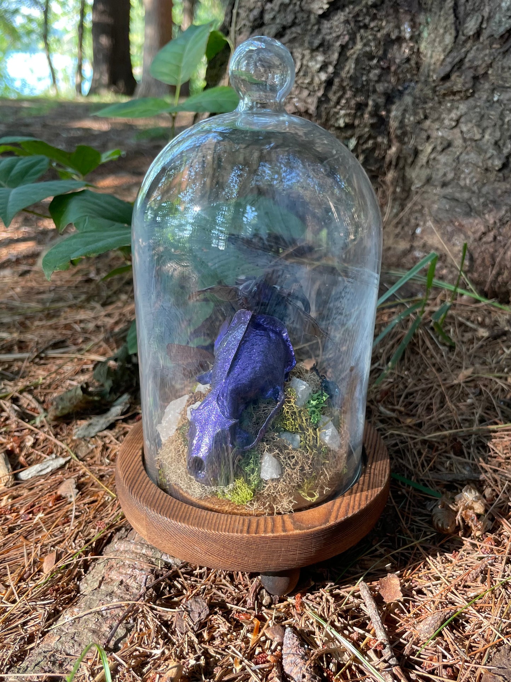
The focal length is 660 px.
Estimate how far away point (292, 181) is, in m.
0.286
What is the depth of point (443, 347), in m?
0.422
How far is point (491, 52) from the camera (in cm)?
41.8
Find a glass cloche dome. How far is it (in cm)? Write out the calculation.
Position in the image: (255, 303)
Edge pixels: (252, 511), (259, 37)
Span in pixels = sqrt((259 - 252)^2 + (511 - 37)^2) = 474 px
Real span ≈ 21.2 cm
Depth = focal length * real span / span in pixels = 660 * 21.2 / 474 = 29.5 cm
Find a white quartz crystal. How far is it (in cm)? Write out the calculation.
Position in the image: (171, 417)
Edge pixels: (161, 441), (183, 395)
Span in pixels = sqrt((183 - 161)^2 + (441 - 395)^2) = 51 px
Real span ≈ 2.4 cm
Depth = focal length * real span / span in pixels = 660 * 2.4 / 51 = 31.1 cm
